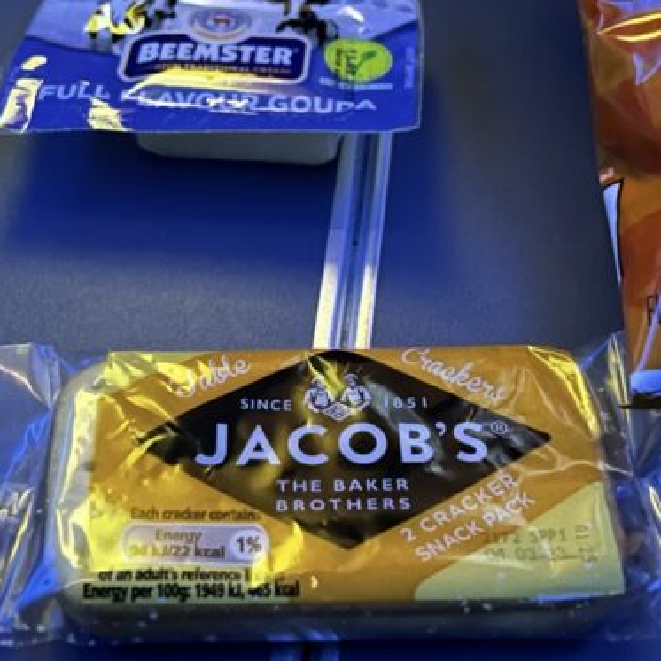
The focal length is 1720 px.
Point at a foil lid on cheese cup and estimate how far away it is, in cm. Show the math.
Position in the image: (217, 66)
Edges: (7, 66), (420, 62)
Apparent size = sqrt((420 - 7)**2 + (66 - 62)**2) = 413 px
Actual size ~ 7.8 cm
Depth = focal length * actual size / apparent size = 1720 * 7.8 / 413 = 32.5 cm
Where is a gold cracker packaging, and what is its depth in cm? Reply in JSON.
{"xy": [321, 502], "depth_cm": 26.9}
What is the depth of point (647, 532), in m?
0.272
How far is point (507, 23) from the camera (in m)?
0.354
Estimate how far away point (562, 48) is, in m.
0.350
